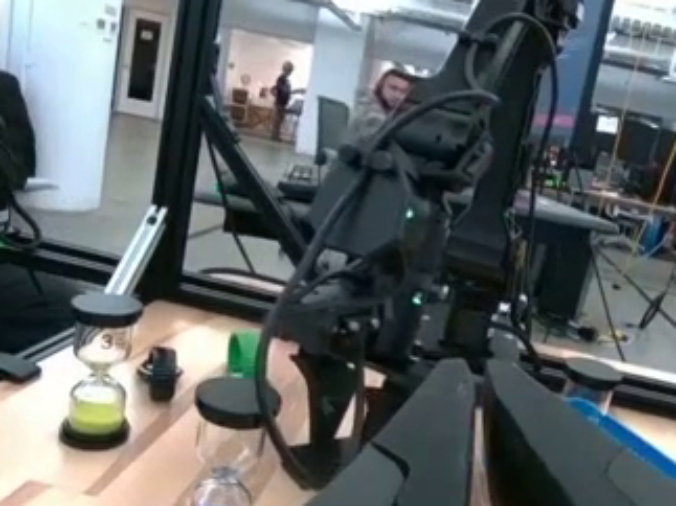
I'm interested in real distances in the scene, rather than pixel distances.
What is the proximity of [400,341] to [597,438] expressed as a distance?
1.358 ft

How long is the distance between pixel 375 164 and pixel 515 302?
368 mm

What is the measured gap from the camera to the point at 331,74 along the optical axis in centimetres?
435.8

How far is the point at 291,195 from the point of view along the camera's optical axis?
1.265 m

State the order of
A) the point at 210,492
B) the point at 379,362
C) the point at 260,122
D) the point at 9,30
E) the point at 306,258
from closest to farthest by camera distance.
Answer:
the point at 210,492 < the point at 306,258 < the point at 379,362 < the point at 9,30 < the point at 260,122

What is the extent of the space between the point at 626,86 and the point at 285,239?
4034mm

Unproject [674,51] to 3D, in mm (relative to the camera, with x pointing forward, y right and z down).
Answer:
(4096, 2114, -1270)

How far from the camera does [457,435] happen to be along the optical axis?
7.5cm

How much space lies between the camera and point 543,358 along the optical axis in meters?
0.784

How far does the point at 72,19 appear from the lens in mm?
3502

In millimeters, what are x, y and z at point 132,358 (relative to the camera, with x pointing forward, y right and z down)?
(640, -184, 97)

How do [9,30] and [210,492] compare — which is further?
[9,30]

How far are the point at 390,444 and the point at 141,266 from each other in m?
0.713

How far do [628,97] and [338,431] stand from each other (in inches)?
168.93

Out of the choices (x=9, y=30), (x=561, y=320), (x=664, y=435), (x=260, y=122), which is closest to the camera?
(x=664, y=435)

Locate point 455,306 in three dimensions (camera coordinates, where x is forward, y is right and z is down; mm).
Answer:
(741, 130, 59)

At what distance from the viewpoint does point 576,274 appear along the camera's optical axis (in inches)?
121.30

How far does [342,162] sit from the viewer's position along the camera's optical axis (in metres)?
0.434

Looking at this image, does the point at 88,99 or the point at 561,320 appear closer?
the point at 561,320

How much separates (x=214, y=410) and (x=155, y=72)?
4255mm

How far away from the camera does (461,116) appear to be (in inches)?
18.81

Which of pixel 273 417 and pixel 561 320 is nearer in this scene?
pixel 273 417

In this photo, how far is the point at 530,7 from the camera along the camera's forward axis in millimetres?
562
